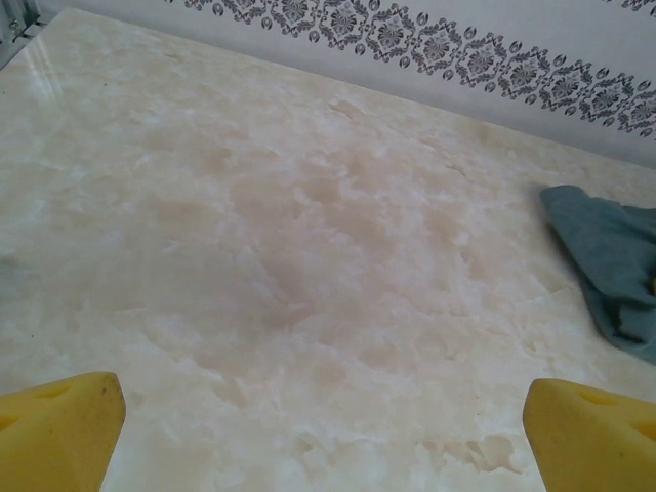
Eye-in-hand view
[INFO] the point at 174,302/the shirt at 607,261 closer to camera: The point at 174,302.
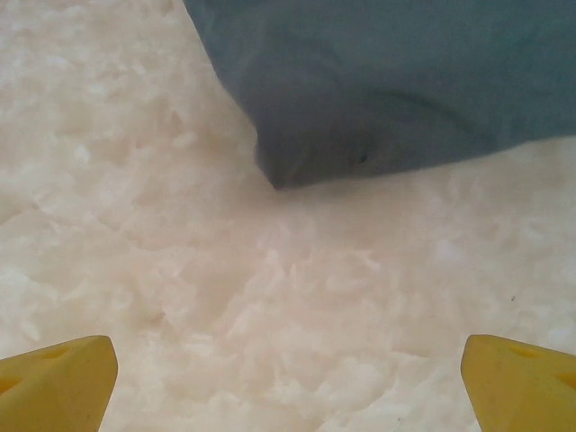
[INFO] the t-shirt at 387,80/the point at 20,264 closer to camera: The t-shirt at 387,80.
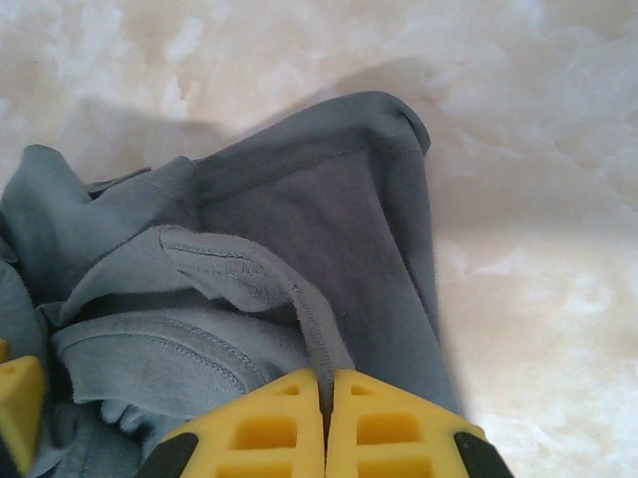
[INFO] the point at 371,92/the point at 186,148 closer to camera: The point at 371,92.
